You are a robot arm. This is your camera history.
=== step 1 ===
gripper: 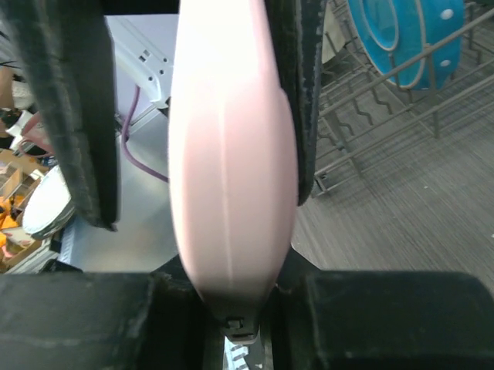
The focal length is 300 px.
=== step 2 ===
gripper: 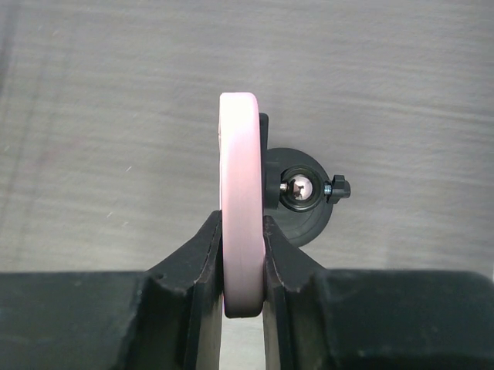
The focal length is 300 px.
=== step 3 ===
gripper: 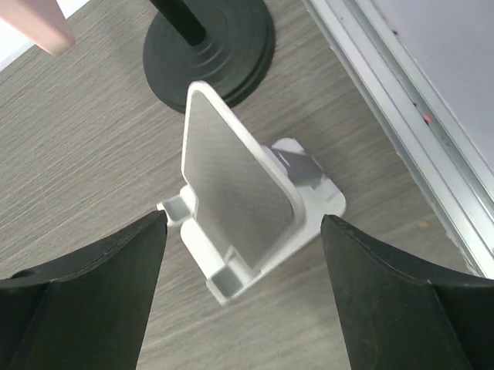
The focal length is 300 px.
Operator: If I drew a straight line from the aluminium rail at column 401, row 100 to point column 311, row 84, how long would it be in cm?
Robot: They're about 6.2 cm apart.
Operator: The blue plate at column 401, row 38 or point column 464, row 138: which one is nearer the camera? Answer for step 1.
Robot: the blue plate at column 401, row 38
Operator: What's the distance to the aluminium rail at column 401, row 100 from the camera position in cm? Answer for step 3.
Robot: 20.3 cm, roughly.
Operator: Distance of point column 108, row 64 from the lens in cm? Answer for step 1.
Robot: About 9.0 cm from the camera.
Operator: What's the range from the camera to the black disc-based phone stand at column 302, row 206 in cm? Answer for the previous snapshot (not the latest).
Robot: Close to 25.3 cm.
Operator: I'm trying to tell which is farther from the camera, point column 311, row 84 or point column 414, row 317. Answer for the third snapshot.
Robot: Point column 311, row 84, I'd say.
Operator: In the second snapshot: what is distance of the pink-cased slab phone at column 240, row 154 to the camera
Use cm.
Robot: The camera is 10.2 cm from the pink-cased slab phone at column 240, row 154.
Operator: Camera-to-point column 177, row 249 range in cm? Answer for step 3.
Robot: Point column 177, row 249 sits about 23.3 cm away.
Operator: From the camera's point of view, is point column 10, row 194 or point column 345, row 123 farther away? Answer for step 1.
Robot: It's point column 10, row 194.
